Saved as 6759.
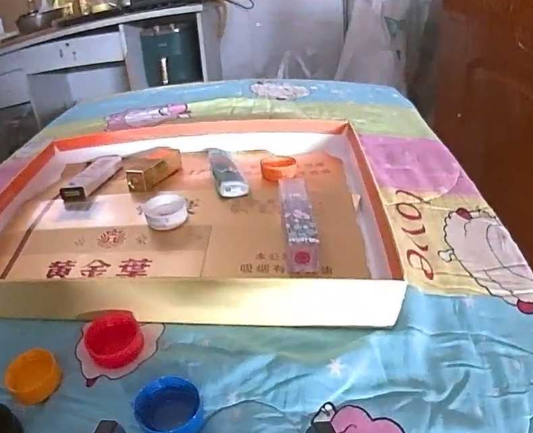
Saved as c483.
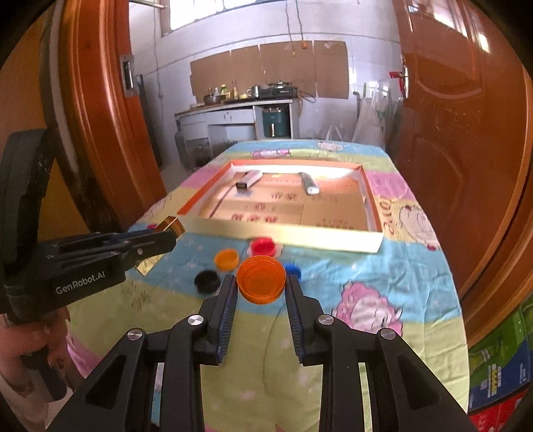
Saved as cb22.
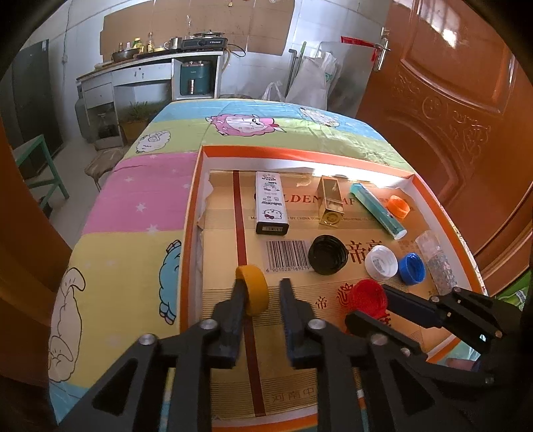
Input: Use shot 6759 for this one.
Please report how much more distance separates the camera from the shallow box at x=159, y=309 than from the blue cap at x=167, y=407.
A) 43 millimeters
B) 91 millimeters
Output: A
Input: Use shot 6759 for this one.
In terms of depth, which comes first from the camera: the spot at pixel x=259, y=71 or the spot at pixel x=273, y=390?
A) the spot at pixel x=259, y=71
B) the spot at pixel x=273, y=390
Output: B
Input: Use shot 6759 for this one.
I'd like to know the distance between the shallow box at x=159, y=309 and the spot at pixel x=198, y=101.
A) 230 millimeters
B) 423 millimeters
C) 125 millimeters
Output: B
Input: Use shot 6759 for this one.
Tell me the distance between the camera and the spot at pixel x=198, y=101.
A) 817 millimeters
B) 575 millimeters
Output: B
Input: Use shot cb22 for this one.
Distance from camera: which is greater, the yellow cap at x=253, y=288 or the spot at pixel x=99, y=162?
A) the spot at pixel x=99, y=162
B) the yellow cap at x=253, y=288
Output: A
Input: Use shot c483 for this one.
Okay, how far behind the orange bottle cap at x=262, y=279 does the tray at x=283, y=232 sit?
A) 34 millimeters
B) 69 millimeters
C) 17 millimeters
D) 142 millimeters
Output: D
